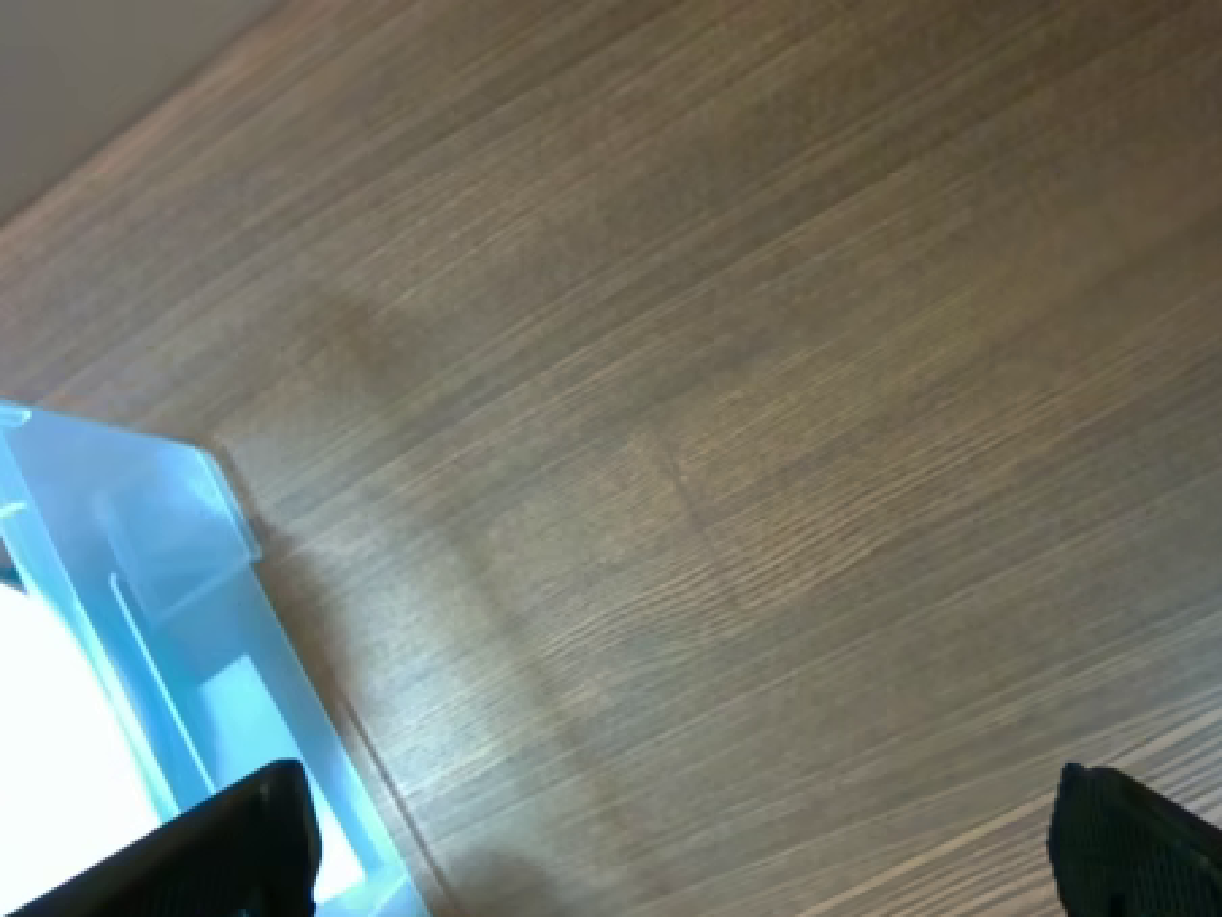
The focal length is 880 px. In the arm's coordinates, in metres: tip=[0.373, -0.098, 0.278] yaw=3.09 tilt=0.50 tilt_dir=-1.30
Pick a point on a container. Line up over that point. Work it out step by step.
Container: pixel (14, 496)
Spot straight below the gripper: (822, 595)
Gap right in the image ≈ -0.280 m
Gap up in the image ≈ 0.039 m
Image right, in the arm's axes = (cos(yaw), sin(yaw)) = (cos(3.09), sin(3.09)) = (-0.999, 0.052)
Image up, in the arm's axes = (-sin(yaw), cos(yaw)) = (-0.052, -0.999)
Move = gap right × image right + gap up × image up = -0.280 × (-0.999, 0.052) + 0.039 × (-0.052, -0.999) = (0.278, -0.054) m
Goal = tip + move = (0.373, -0.098) + (0.278, -0.054) = (0.651, -0.152) m
Length of the move = √(0.278² + (-0.054)²) = 0.283 m
Lined up to begin with (within 0.02 m)? 0.283 ≥ 0.02, so no
